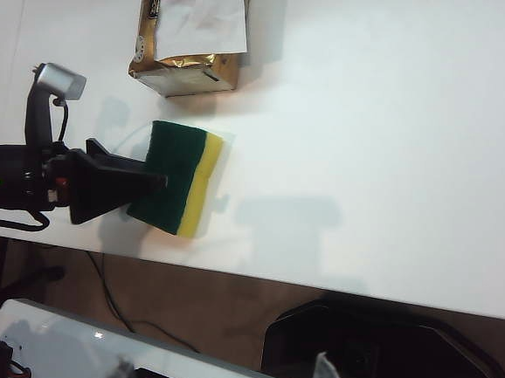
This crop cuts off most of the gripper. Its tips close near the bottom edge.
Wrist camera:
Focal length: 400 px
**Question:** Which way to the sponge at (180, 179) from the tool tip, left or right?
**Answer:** left

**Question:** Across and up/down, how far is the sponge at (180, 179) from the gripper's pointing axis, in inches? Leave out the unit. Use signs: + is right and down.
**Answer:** -3.0, 3.6

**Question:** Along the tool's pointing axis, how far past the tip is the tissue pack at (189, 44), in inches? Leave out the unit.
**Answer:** 12.3

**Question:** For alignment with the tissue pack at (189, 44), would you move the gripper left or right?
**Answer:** left

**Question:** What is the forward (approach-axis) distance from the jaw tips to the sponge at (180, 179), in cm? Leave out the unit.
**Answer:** 26.9

